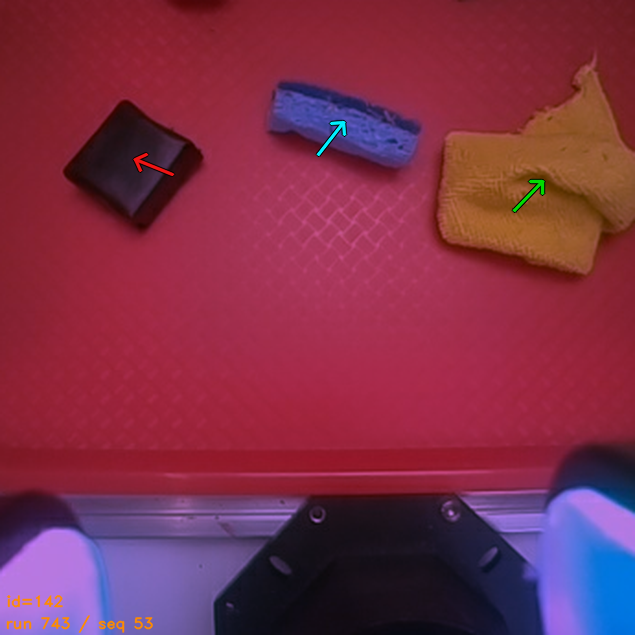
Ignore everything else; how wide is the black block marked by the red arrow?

1.8 inches.

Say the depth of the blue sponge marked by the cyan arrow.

11.1 inches.

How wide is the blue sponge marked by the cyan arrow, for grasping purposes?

1.0 inches.

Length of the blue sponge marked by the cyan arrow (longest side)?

2.7 inches.

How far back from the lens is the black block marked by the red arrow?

11.0 inches.

